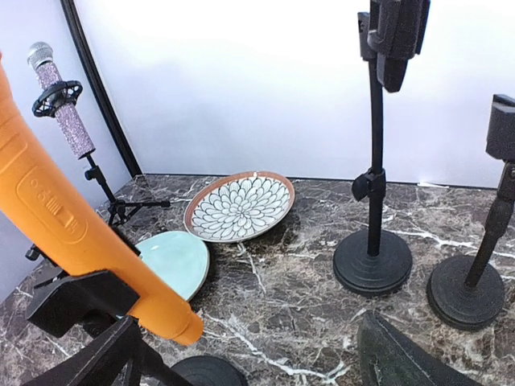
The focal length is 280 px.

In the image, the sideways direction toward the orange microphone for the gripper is left.
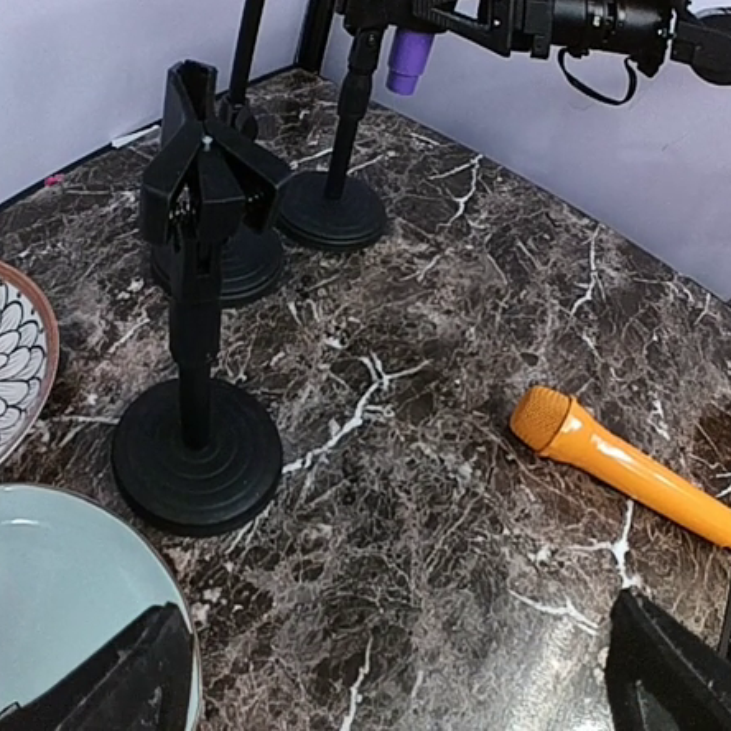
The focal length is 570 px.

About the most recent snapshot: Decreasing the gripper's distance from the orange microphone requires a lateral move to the right.
